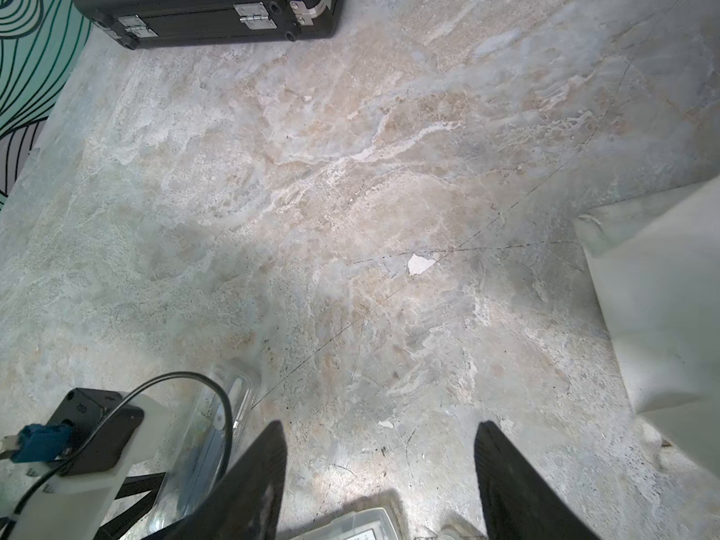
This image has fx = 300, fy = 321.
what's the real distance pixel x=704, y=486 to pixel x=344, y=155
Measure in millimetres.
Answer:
308mm
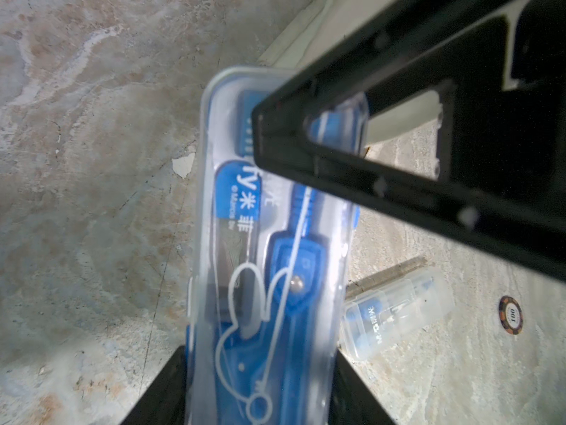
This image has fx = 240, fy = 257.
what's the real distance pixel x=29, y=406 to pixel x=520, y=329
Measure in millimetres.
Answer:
470mm
